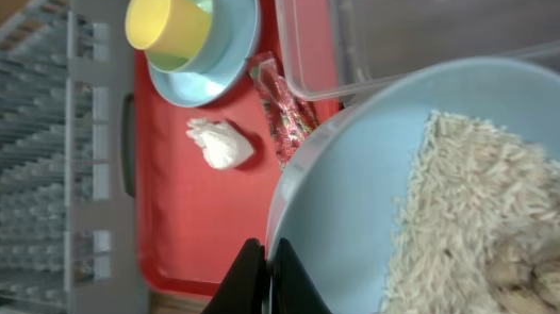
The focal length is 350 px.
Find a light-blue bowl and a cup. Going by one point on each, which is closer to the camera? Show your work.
Light-blue bowl: at (347, 171), depth ≈ 12.2 cm
Cup: at (167, 21), depth ≈ 34.4 cm
Comparison: 12.2 < 34.4
Answer: light-blue bowl
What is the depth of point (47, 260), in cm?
54.3
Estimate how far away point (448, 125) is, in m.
0.127
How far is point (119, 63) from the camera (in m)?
0.483
